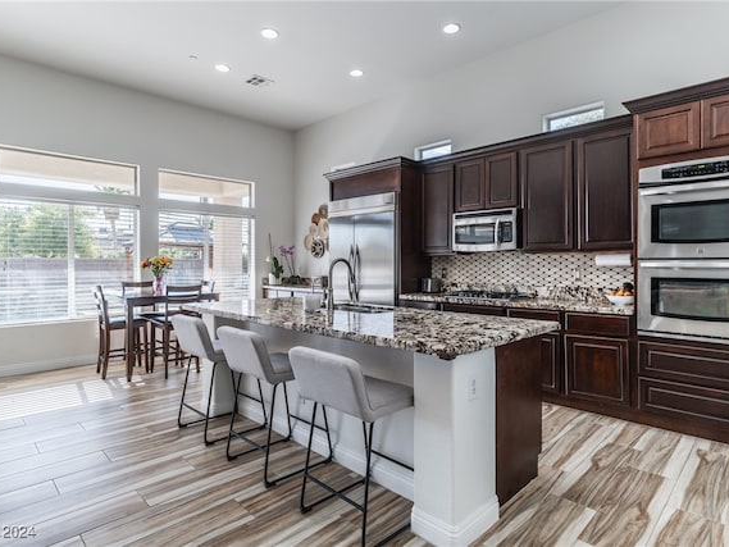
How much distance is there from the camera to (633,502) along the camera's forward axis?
2.17 metres

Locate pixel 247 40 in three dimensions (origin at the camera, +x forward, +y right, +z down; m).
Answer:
(4.34, -1.18, -2.37)

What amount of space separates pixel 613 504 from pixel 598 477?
0.93 feet

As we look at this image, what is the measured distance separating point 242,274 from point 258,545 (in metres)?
5.26

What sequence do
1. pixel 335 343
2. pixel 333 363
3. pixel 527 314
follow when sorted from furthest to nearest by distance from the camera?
pixel 527 314
pixel 335 343
pixel 333 363

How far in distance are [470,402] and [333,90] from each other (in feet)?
15.9

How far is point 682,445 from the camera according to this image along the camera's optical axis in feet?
9.31

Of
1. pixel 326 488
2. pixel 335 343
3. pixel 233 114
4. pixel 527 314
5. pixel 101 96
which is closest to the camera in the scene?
pixel 326 488

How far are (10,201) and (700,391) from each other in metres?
6.75

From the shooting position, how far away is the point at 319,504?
86.6 inches

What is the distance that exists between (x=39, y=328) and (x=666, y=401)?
626 cm

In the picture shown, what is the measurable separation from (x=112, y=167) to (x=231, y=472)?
15.1ft

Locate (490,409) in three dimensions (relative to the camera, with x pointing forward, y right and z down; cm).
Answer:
(203, 61, 65)

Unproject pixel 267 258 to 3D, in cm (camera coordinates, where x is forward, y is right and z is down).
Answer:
(698, -159, -25)

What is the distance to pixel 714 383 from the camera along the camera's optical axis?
2.85 metres

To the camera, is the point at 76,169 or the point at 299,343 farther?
the point at 76,169

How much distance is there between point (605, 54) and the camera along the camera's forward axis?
152 inches

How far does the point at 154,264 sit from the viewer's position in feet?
16.4

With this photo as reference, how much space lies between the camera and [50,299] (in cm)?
508

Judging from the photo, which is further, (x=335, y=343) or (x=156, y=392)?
(x=156, y=392)

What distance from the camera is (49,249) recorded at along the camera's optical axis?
5061 mm

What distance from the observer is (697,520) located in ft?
6.55

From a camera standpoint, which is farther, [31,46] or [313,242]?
[313,242]
